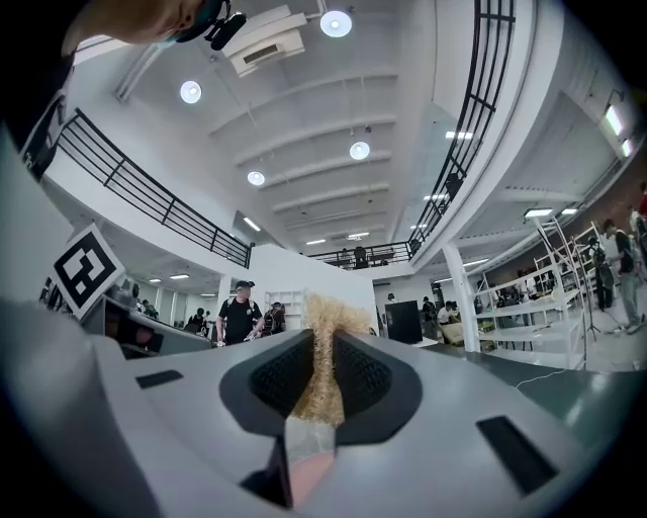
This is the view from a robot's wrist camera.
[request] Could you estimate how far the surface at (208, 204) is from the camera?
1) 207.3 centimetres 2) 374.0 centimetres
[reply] 2)
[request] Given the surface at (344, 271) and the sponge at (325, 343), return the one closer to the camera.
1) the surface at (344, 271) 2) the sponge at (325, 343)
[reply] 2)
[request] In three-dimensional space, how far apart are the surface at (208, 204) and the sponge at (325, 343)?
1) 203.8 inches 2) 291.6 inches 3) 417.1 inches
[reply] 1)
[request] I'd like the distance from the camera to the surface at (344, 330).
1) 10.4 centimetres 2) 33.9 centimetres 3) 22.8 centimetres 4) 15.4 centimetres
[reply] 1)
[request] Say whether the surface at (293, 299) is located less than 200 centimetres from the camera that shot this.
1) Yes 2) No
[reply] 2)
